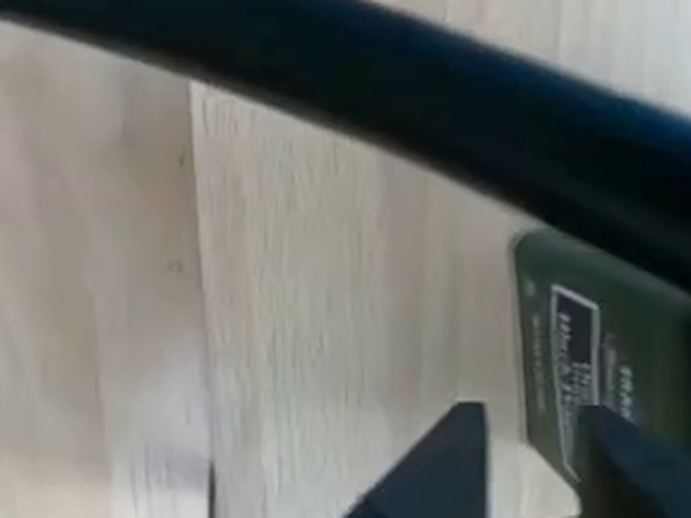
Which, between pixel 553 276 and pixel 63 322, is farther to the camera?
pixel 63 322

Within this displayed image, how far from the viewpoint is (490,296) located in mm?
185

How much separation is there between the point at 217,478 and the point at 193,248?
0.065 m

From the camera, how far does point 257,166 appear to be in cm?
17.4

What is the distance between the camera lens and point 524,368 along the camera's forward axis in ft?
0.614

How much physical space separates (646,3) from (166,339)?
0.152 m

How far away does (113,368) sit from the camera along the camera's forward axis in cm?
22.2

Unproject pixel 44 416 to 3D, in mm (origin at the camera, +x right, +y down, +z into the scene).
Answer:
(-80, 43, 222)

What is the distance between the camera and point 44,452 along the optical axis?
0.734ft

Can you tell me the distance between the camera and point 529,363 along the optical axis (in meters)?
0.183

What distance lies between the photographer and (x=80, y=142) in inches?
8.34

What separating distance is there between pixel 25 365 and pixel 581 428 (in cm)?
16.9

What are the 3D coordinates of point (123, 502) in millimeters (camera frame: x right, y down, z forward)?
(-62, 70, 229)

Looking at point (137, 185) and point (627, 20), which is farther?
point (137, 185)

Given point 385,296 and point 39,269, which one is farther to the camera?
point 39,269

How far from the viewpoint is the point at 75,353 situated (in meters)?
0.221

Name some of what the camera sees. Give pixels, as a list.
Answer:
- black bar (404, 109)
